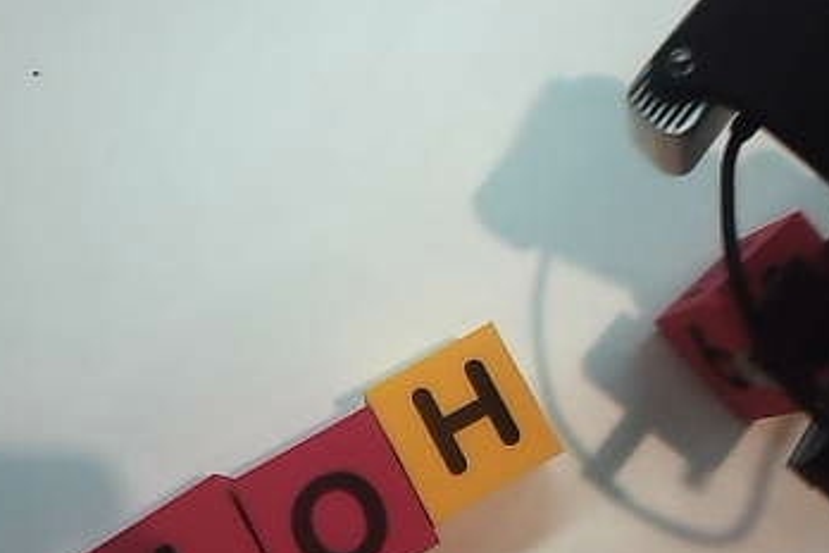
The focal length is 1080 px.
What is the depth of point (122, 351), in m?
0.41
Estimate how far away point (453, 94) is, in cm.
44.6
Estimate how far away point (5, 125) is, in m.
0.43
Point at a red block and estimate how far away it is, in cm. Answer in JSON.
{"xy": [337, 516], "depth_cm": 35.2}
